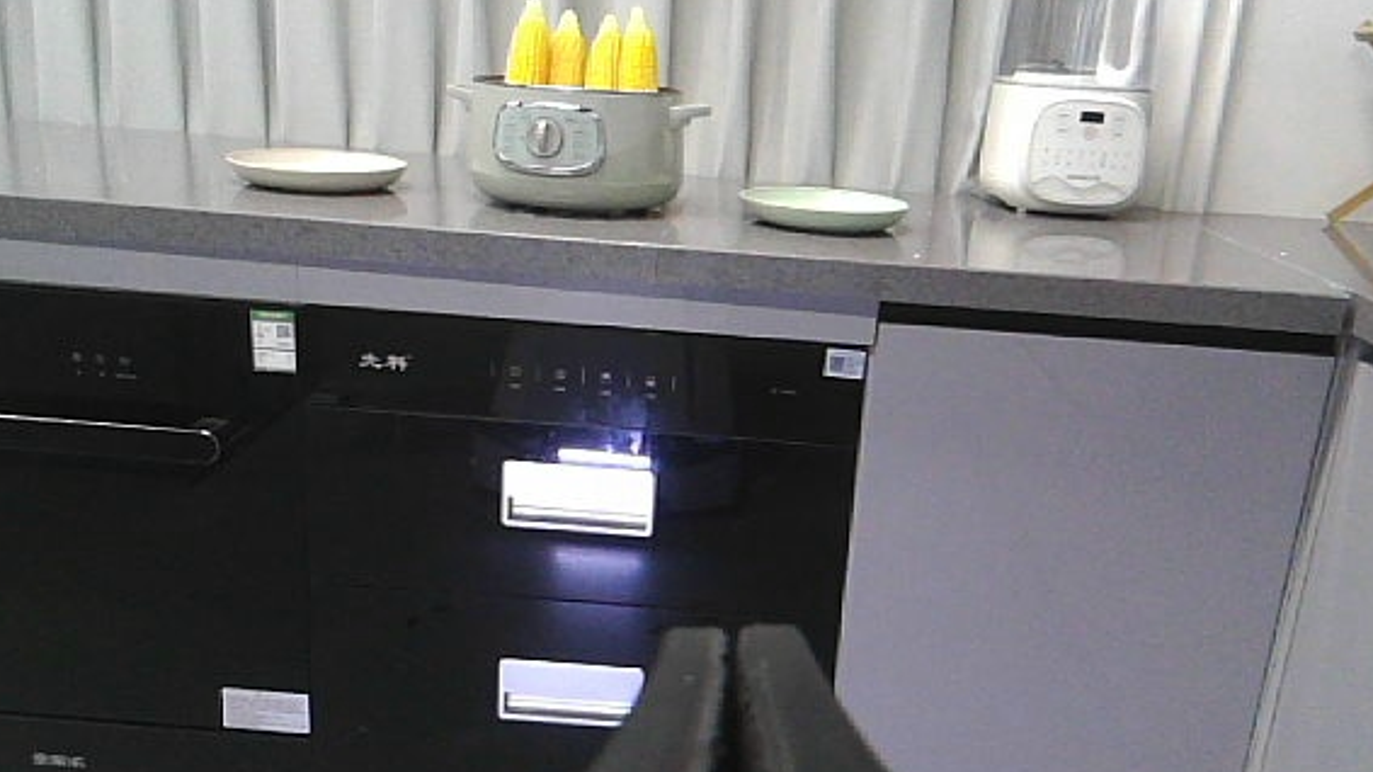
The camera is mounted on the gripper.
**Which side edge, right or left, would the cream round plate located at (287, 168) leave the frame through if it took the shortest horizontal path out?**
Left

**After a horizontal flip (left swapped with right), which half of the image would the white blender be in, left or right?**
Left

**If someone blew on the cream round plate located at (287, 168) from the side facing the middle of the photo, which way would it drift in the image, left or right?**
Left

